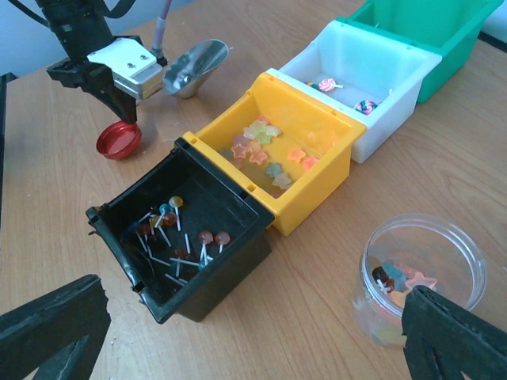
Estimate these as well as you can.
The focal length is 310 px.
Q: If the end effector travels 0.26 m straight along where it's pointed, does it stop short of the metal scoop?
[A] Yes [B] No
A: A
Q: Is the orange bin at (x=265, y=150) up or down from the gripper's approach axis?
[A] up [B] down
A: B
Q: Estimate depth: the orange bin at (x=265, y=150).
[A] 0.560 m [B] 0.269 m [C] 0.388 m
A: C
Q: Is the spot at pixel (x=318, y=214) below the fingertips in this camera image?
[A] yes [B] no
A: B
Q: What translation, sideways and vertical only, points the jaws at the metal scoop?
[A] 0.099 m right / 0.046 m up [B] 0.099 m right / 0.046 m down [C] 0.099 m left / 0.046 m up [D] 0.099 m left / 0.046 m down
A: C
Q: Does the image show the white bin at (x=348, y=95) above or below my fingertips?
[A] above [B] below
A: A
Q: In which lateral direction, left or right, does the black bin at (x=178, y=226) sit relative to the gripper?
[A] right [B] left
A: B
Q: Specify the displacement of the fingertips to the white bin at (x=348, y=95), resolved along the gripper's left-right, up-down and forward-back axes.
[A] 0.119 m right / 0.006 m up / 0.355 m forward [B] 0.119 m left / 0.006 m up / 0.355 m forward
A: A
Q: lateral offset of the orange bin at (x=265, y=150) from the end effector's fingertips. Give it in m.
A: 0.008 m right
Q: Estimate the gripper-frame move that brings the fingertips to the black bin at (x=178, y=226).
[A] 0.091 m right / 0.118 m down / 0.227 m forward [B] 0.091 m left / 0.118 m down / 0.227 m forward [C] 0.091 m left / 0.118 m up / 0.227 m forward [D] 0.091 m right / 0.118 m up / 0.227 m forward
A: B
